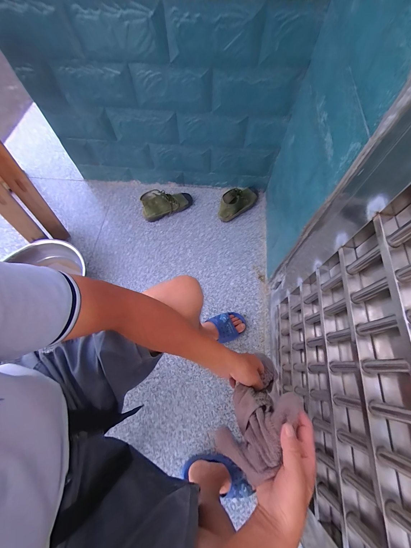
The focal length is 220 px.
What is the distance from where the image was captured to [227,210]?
3.426ft

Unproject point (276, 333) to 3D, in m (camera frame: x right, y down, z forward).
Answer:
(0.255, 0.215, 0.785)

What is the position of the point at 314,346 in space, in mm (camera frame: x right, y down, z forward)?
(263, 175, 525)

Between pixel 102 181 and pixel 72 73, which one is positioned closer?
pixel 72 73

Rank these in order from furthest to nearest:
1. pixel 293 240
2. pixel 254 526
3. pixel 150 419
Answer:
pixel 150 419
pixel 293 240
pixel 254 526

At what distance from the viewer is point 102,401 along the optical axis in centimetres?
41.7

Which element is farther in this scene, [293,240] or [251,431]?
[293,240]

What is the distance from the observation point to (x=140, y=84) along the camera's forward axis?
2.543 ft

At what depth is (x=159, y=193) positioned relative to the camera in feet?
3.383

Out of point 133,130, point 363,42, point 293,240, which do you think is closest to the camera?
point 363,42

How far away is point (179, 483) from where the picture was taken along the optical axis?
43.5 cm

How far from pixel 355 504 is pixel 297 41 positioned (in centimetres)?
110.1

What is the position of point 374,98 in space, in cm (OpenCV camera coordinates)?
(26.9, -28.0, 34.8)

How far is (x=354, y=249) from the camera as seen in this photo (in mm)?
419

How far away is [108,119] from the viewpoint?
85.7cm

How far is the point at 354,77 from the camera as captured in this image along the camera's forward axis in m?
0.410

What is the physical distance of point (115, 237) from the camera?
1.034 metres

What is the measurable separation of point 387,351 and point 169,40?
1.030 metres

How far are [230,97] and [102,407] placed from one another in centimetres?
101.1

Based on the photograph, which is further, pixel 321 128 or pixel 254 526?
pixel 321 128

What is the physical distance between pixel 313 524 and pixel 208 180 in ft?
4.005

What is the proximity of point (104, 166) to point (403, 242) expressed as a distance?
1215mm

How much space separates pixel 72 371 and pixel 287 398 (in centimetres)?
37.6
